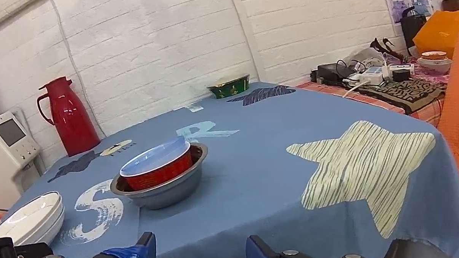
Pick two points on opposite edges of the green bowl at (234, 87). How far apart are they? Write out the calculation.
Actual size ≈ 12.9 cm
Edge pixels: (213, 93), (248, 82)
Apparent size = √((248 - 213)² + (93 - 82)²) = 37 px
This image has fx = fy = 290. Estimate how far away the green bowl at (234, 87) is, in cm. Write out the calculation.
Depth = focal length × actual size / apparent size = 290 × 12.9 / 37 = 101.1 cm
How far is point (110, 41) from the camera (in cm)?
97.4
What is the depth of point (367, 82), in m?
0.840
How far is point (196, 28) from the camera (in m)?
1.006
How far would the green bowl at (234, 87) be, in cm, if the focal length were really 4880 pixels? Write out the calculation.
Depth = focal length × actual size / apparent size = 4880 × 12.9 / 37 = 1701.4 cm
